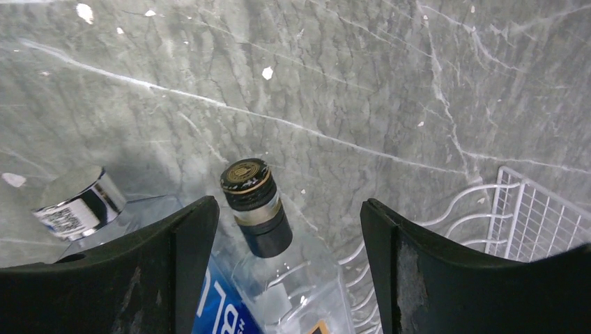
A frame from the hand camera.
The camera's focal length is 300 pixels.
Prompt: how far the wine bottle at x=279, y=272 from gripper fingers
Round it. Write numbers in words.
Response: seven centimetres

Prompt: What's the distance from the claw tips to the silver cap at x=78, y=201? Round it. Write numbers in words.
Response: ten centimetres

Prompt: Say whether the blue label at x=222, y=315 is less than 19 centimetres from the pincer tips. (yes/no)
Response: yes

